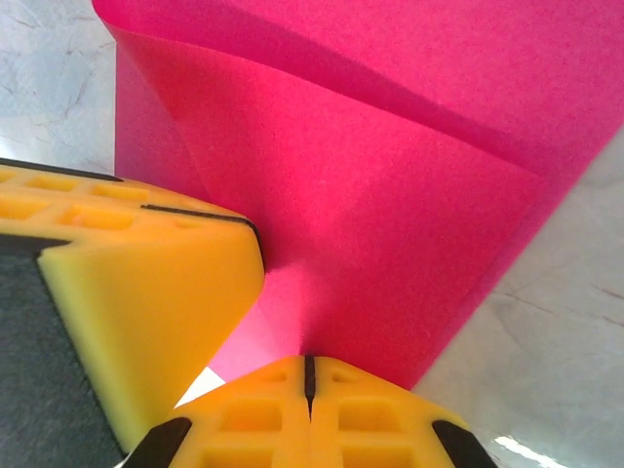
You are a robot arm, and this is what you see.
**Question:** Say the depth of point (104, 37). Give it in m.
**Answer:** 0.090 m

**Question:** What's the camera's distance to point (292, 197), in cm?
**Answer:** 7.5 cm

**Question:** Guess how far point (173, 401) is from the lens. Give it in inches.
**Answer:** 2.5 in

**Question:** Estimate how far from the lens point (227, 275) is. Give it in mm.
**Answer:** 71 mm

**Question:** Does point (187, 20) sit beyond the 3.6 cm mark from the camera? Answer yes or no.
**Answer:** yes

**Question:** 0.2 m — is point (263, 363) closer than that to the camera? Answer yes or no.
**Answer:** yes

